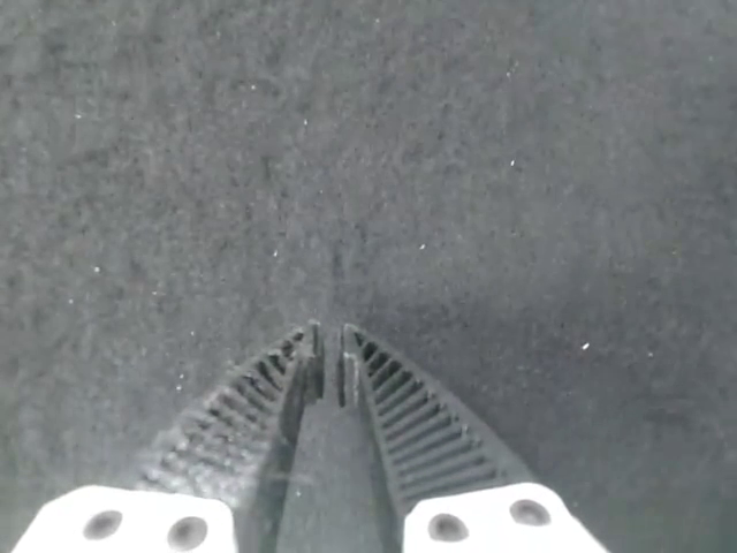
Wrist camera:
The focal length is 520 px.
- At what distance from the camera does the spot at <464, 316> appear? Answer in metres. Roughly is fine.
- Approximately 0.13 m.
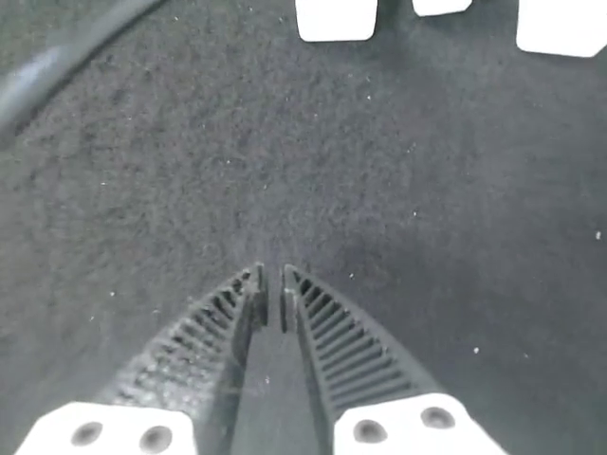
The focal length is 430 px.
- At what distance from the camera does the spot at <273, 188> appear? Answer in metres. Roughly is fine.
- Approximately 0.16 m.
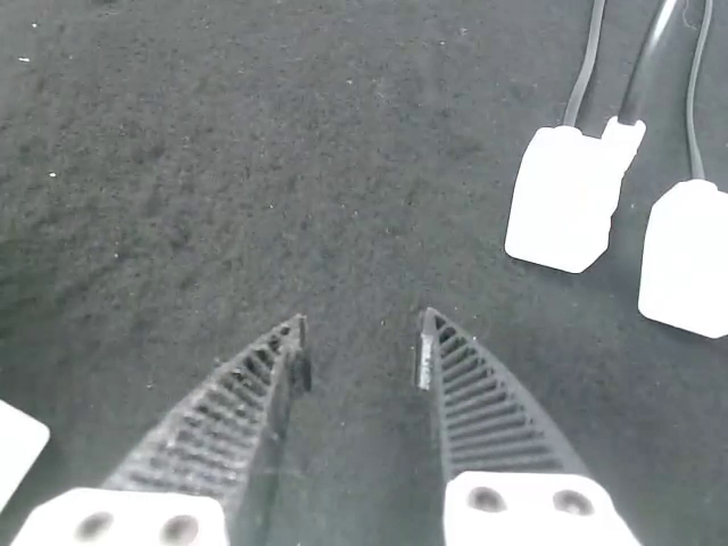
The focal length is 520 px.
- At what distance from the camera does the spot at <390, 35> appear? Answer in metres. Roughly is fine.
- Approximately 0.23 m.
